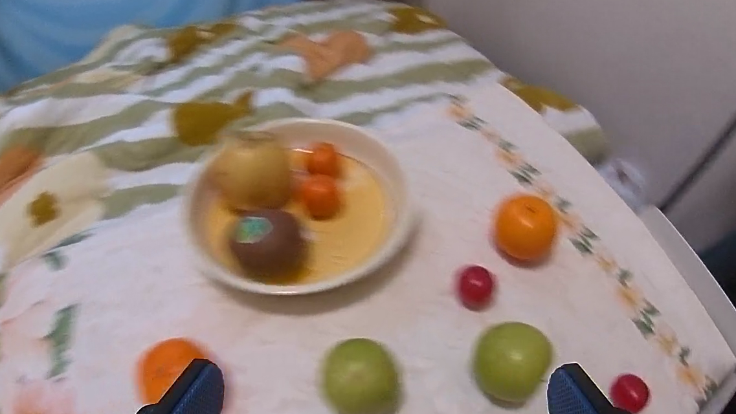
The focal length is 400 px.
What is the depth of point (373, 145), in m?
0.373
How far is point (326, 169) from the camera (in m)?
0.354
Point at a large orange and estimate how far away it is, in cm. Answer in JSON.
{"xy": [165, 359], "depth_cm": 21.7}
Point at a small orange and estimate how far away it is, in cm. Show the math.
Pixel: (525, 218)
Edge pixels: (519, 260), (530, 195)
Apparent size = √((530 − 519)² + (260 − 195)²) = 66 px
True size ≈ 5.6 cm
Depth = focal length × true size / apparent size = 400 × 5.6 / 66 = 33.9 cm
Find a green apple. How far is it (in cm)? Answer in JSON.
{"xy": [514, 353], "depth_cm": 23.9}
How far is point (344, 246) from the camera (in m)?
0.328
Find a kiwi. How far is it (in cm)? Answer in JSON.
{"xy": [266, 239], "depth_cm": 27.6}
